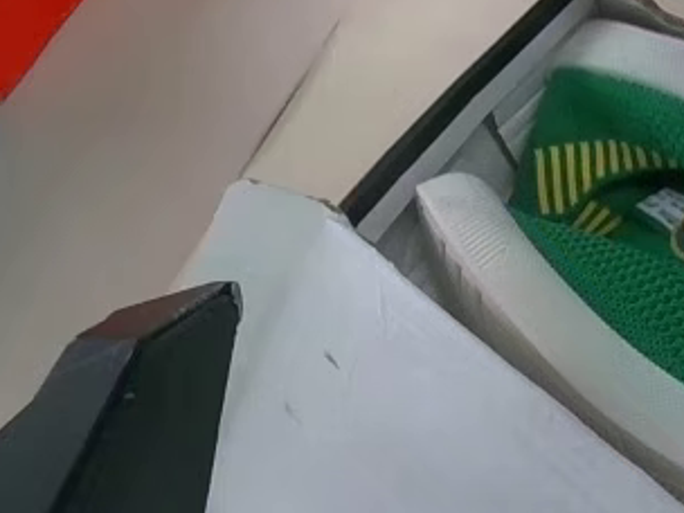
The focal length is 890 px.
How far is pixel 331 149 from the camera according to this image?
35.8 cm

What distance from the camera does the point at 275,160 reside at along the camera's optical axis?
37.1 centimetres

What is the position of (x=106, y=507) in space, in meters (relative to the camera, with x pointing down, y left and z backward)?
(0.019, 0.017, -0.069)

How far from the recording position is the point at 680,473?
18.2cm

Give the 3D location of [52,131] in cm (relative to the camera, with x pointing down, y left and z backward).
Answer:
(-6.0, 13.7, -44.8)

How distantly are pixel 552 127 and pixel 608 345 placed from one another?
82mm

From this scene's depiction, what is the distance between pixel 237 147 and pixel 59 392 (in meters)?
0.317

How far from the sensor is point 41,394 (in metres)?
0.075

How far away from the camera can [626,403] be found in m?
0.192

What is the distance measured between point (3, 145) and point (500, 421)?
348 millimetres

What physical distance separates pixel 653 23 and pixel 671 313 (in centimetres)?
9.7

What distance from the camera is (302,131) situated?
1.222 feet

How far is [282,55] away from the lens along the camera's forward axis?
402 mm

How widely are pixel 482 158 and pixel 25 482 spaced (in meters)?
0.216

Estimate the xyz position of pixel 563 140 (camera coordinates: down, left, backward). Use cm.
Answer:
(-3.4, -6.5, -25.6)

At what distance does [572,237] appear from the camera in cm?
23.3

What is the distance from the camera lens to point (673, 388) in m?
0.194

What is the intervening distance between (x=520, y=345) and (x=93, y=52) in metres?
0.332
